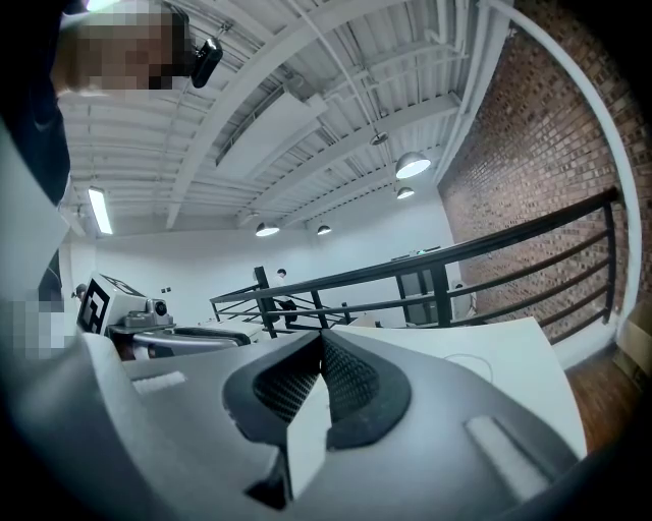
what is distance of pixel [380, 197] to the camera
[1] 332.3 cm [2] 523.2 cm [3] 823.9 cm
[2]
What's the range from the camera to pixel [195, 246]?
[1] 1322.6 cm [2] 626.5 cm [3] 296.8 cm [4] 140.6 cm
[3]
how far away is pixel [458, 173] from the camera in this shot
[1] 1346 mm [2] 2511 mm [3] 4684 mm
[2]
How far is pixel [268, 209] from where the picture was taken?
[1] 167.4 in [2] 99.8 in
[1]
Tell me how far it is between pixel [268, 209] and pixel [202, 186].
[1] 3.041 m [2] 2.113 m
[2]
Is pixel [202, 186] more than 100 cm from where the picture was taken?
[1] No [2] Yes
[2]
